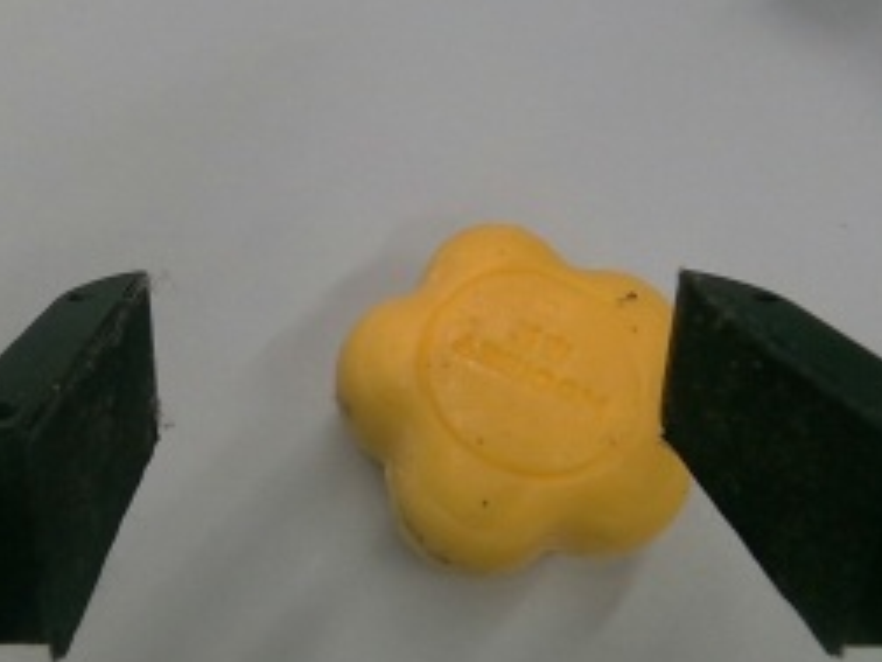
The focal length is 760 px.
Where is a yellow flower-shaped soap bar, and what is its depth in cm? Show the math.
Pixel: (509, 394)
Edge pixels: (486, 225), (535, 558)
Span in pixels = √((535 - 486)² + (558 - 225)²) = 337 px
Physical span ≈ 6.1 cm
Depth = focal length · physical span / span in pixels = 760 · 6.1 / 337 = 13.8 cm
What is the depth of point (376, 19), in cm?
22.0
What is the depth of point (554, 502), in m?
0.124
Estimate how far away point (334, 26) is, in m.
0.219
